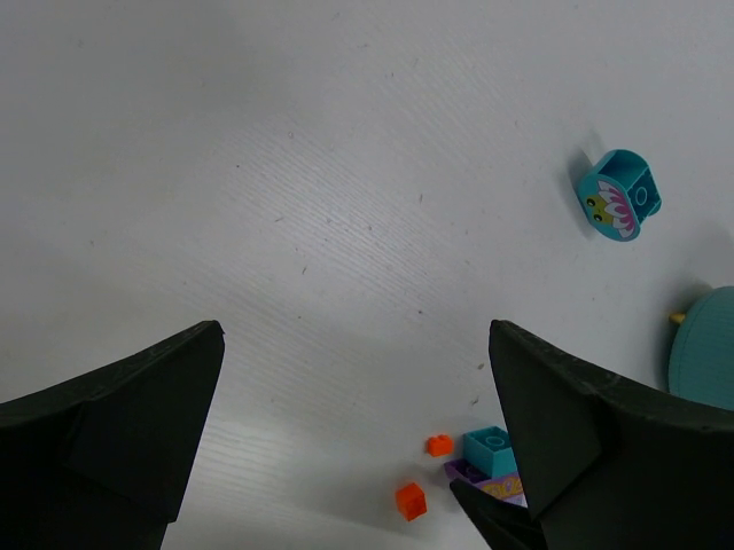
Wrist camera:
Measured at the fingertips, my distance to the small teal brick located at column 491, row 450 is 20.2 cm.
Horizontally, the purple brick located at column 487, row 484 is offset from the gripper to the right.
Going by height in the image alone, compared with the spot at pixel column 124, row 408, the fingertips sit higher.
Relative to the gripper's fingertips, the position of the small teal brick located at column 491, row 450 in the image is lower.
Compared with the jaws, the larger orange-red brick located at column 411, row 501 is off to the right.
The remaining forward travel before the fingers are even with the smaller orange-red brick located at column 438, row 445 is 2.5 cm.
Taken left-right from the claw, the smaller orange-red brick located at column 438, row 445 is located 5.3 cm to the right.
